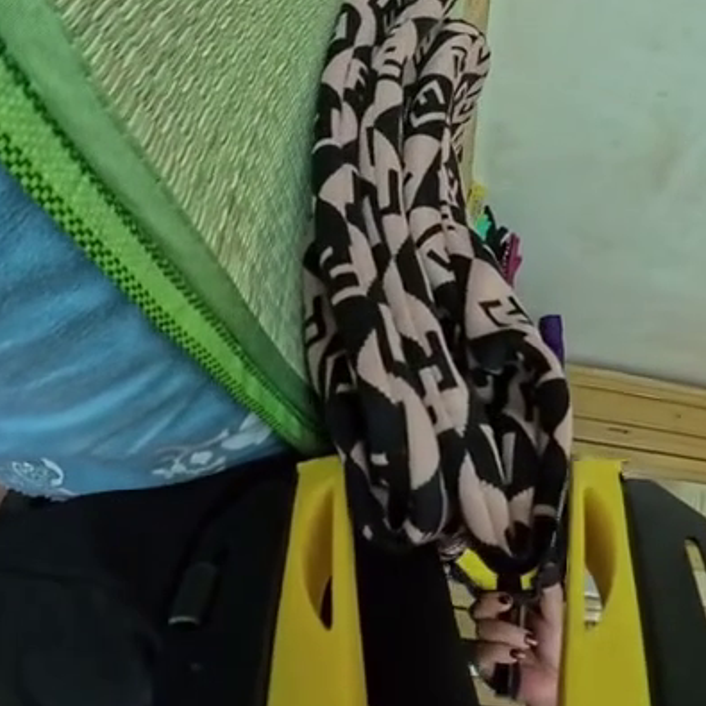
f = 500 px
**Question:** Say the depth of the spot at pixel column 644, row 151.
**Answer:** Around 1116 millimeters.

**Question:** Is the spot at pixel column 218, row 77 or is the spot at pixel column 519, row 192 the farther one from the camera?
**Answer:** The spot at pixel column 519, row 192.

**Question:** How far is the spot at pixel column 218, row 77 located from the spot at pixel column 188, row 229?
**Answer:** Around 50 millimeters.

